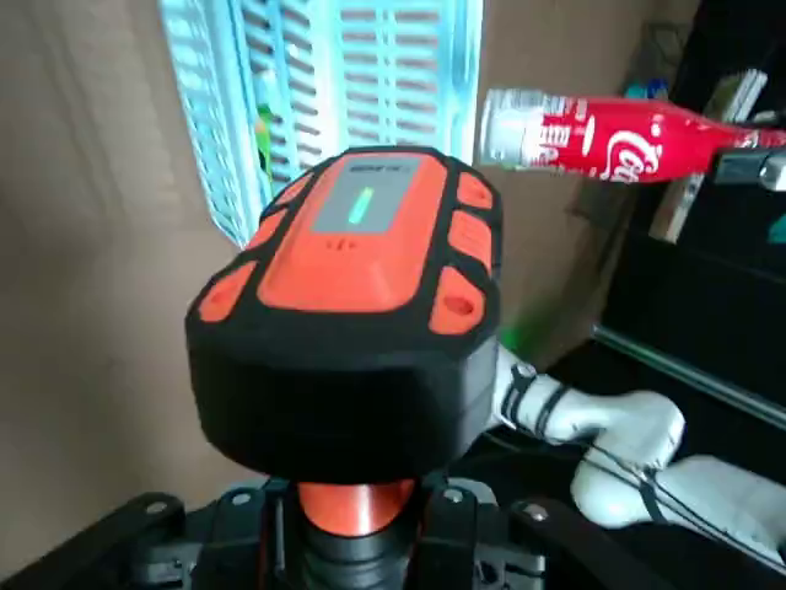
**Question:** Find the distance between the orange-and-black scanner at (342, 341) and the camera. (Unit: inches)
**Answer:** 3.1 inches, roughly.

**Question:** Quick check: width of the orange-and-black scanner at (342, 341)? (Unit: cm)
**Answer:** That'd be about 5.8 centimeters.

